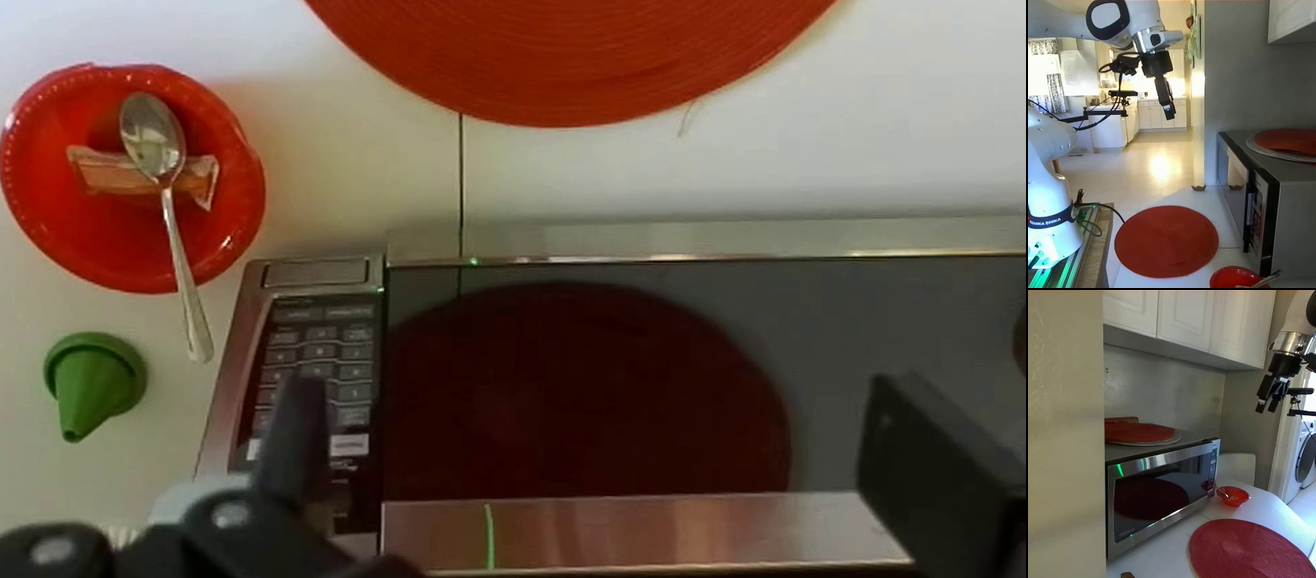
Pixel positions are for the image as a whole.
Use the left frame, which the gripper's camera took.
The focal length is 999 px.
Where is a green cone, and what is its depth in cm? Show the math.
Position in the image: (93, 381)
Opposite edges: (51, 395), (146, 364)
Size in the image = sqrt((146 - 51)**2 + (395 - 364)**2) = 100 px
Real size ~ 6.6 cm
Distance = focal length * real size / size in the image = 999 * 6.6 / 100 = 65.9 cm
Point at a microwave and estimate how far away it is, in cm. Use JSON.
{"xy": [627, 535], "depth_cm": 40.1}
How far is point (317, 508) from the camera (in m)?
0.137
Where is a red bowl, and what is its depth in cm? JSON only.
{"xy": [129, 241], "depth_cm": 61.8}
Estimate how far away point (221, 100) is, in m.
0.580
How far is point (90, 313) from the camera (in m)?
0.685
